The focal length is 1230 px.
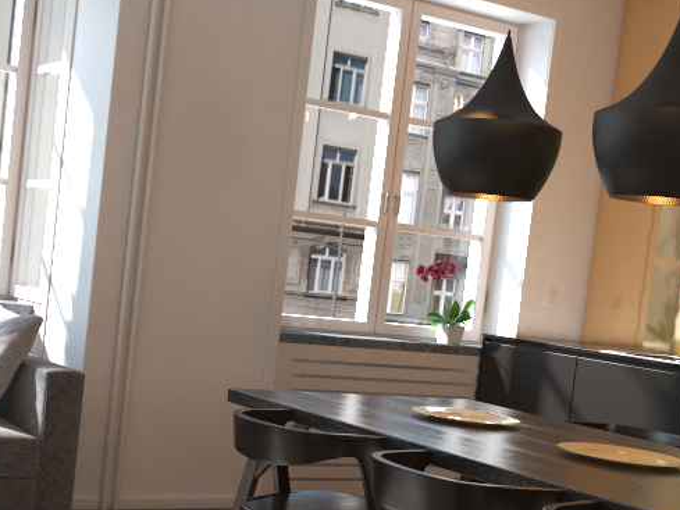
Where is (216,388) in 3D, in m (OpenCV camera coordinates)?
(-0.55, 0.59, 5.41)

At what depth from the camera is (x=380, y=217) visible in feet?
20.2

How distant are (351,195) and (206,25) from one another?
48910 millimetres

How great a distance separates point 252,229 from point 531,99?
6.01 ft

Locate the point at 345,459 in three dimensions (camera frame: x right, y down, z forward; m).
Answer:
(0.03, 0.97, 5.82)

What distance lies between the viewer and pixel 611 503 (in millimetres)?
2788

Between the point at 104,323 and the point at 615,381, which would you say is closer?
the point at 104,323

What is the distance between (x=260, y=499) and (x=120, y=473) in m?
1.53

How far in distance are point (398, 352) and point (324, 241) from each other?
4777 cm

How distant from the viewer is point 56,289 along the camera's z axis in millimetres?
5342

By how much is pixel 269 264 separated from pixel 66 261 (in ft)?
2.97

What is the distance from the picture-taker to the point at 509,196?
13.0 ft

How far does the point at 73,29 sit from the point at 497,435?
9.21 feet

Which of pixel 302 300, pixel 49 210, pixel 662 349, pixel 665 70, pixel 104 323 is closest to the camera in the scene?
pixel 665 70

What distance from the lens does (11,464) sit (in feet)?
14.0

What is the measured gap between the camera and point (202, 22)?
17.3 feet

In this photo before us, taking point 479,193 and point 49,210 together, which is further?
point 49,210

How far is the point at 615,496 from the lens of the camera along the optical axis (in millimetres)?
2844

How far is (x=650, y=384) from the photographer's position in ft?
17.6

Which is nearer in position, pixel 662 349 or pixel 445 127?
pixel 445 127

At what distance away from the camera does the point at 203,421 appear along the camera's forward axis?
5.38 metres

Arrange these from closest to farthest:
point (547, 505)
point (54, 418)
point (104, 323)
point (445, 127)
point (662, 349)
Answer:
point (547, 505), point (445, 127), point (54, 418), point (104, 323), point (662, 349)

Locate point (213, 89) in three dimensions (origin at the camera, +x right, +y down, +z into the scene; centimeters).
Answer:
(-55, -71, 532)
